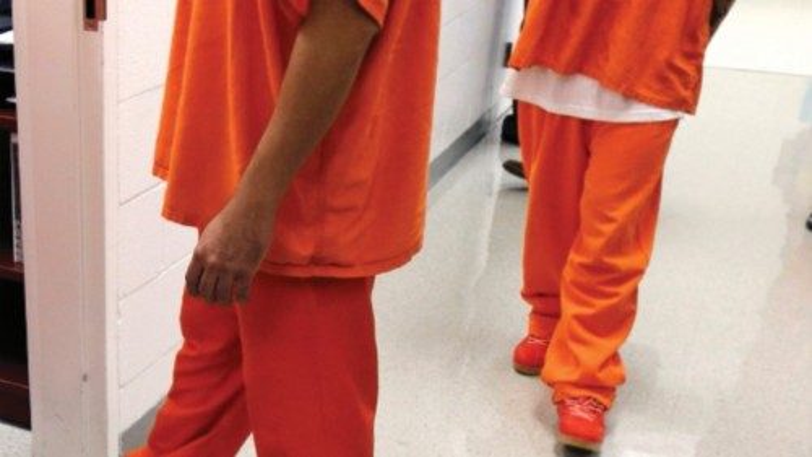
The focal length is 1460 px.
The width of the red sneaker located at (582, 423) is 0.13 m.
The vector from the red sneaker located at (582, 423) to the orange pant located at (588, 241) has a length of 0.48 m.
